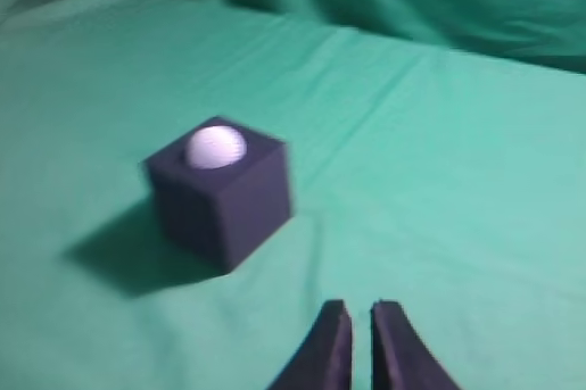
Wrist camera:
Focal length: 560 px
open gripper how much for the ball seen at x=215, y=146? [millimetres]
46 mm

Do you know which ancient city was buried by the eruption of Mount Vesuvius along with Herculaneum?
Pompeii was buried along with Herculaneum when Mount Vesuvius erupted in 79 AD.

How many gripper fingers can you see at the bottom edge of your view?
Two fingers.

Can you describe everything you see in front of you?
A dark cube-shaped block sits on a green cloth, with a white rounded object like a ball on its top face. The block casts a shadow to its left. Two dark gripper fingers reach in from the bottom of the view, and the picture is a little blurry.

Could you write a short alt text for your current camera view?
Robot gripper fingers facing a dark block topped with a white ball on green cloth.

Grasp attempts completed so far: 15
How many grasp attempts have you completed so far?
I have completed 15 grasp attempts so far.

